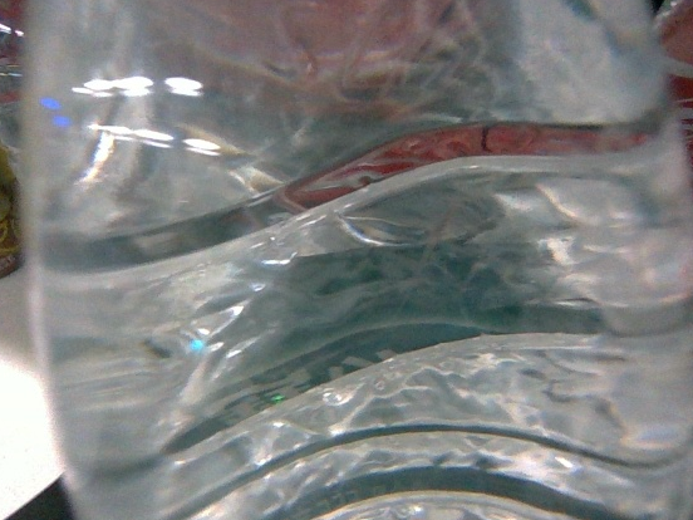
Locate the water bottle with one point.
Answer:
(370,308)

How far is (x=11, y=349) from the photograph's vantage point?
10.99 inches

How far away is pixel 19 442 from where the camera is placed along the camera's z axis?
9.04 inches

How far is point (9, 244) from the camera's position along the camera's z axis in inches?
13.45

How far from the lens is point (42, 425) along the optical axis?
0.772ft
